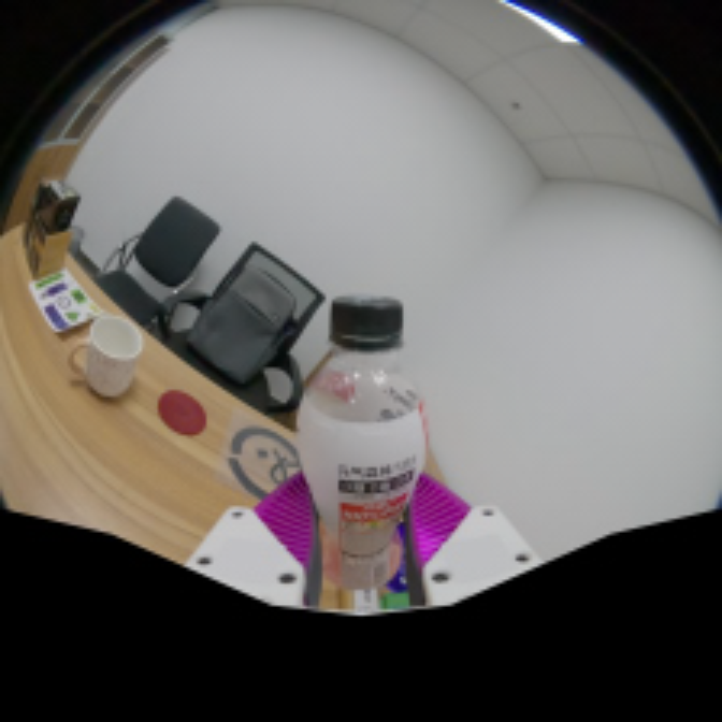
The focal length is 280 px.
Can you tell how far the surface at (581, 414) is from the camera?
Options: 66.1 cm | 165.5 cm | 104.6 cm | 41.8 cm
66.1 cm

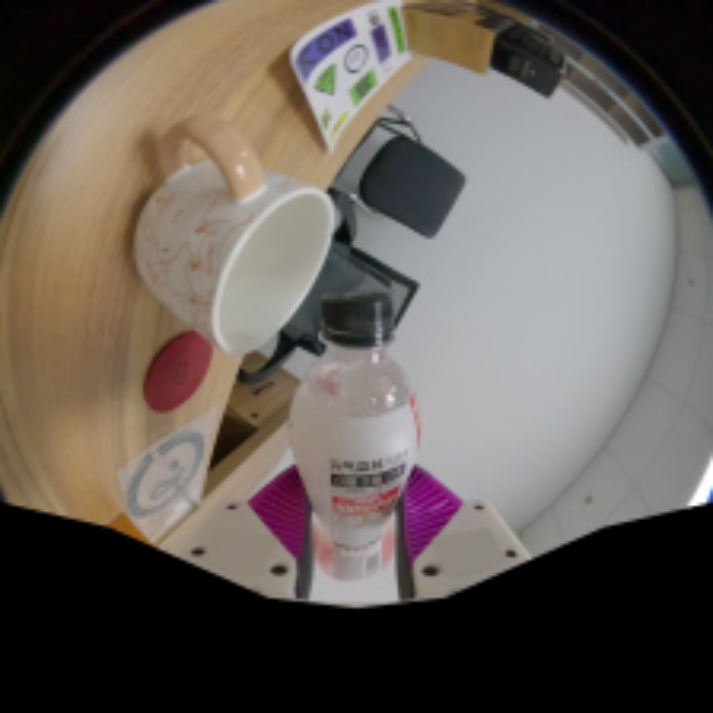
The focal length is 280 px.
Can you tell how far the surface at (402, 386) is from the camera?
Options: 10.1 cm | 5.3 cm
10.1 cm

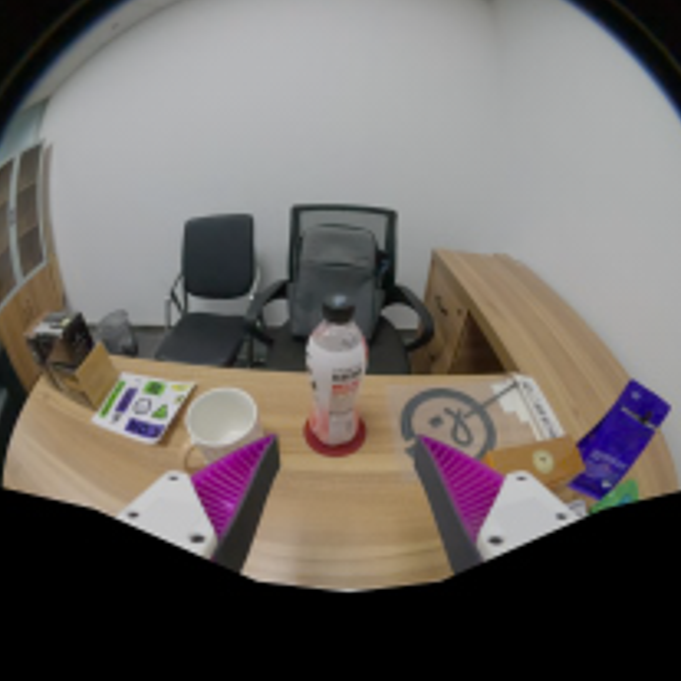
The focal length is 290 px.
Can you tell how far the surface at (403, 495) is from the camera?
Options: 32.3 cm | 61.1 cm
32.3 cm

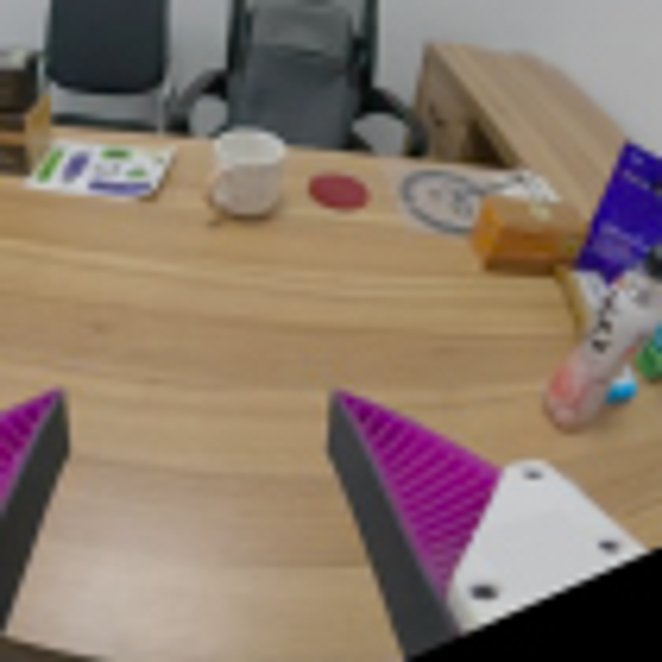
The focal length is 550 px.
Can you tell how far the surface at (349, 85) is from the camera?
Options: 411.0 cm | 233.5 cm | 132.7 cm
132.7 cm

